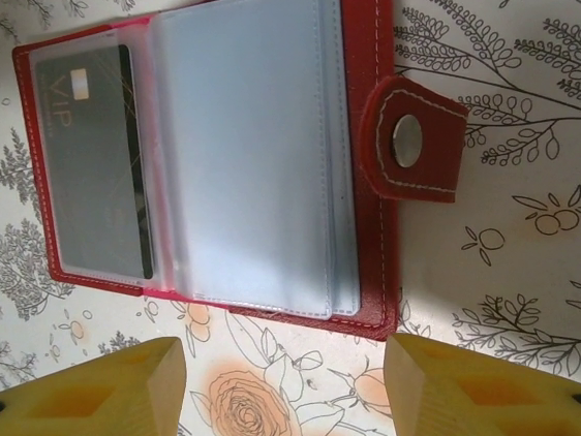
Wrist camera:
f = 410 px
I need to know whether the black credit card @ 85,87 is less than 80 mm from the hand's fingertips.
No.
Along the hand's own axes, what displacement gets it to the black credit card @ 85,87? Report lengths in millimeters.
Left by 74 mm / up by 46 mm / forward by 87 mm.
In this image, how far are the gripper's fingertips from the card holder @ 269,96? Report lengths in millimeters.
75 mm.
